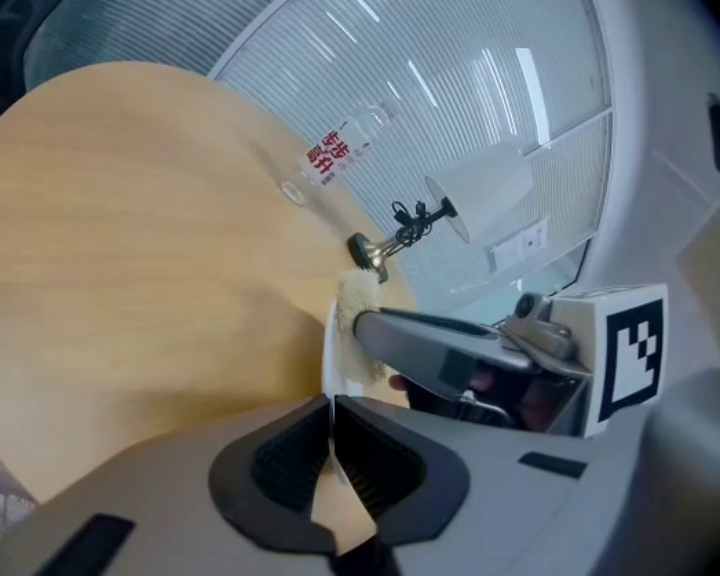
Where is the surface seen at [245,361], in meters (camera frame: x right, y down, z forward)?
(-0.084, 0.056, 0.135)

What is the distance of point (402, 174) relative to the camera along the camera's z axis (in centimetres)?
89.5

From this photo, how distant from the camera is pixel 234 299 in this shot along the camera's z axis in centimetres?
15.3

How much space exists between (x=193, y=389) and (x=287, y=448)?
0.080m

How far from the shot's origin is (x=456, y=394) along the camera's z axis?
0.098 metres

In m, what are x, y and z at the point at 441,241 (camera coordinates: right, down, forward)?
(0.495, -0.278, 1.232)

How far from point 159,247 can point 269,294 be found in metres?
0.106

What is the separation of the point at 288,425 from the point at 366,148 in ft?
1.152

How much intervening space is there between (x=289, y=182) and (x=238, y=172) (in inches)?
4.96

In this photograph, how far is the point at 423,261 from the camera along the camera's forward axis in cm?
133.6

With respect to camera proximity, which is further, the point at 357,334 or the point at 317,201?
the point at 317,201

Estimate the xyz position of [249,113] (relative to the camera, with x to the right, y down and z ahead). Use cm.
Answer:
(-25.9, -44.4, 38.5)

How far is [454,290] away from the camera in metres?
1.627

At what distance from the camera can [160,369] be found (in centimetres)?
8.2

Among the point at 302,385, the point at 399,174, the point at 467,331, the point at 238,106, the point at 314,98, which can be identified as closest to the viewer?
the point at 467,331

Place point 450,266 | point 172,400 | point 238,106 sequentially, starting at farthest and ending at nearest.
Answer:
1. point 450,266
2. point 238,106
3. point 172,400

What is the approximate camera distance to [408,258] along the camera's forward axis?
130.5 cm

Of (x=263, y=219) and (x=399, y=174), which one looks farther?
(x=399, y=174)

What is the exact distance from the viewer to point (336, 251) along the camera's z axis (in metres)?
0.381

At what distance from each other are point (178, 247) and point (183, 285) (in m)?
0.036

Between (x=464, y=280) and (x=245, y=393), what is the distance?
5.522ft

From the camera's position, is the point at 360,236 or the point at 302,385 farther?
the point at 360,236

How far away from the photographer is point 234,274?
164 mm
